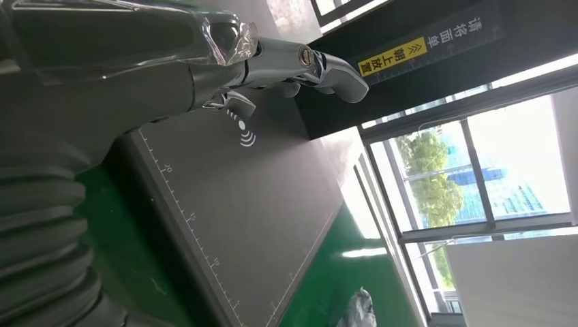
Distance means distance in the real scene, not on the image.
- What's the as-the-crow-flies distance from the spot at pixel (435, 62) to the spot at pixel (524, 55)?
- 9.5 cm
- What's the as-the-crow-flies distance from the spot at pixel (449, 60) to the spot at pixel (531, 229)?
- 270.0 cm
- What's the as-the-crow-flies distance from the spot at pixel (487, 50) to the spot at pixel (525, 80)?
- 242.3 cm
